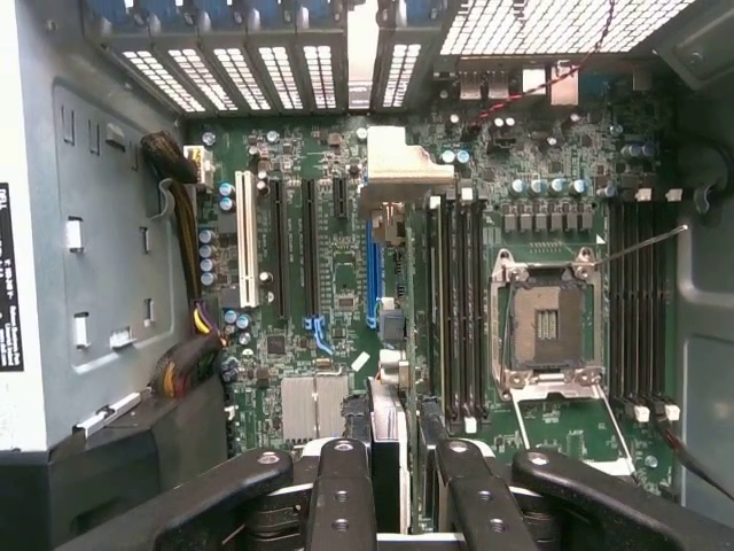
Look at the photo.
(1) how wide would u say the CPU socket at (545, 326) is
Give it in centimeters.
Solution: Best guess: 7.6 cm.
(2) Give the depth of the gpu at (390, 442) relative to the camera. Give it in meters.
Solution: The camera is 0.124 m from the gpu at (390, 442).
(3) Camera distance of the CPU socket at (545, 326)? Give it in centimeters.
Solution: Somewhere near 30.3 cm.
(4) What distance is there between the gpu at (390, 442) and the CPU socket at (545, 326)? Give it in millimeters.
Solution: ~213 mm
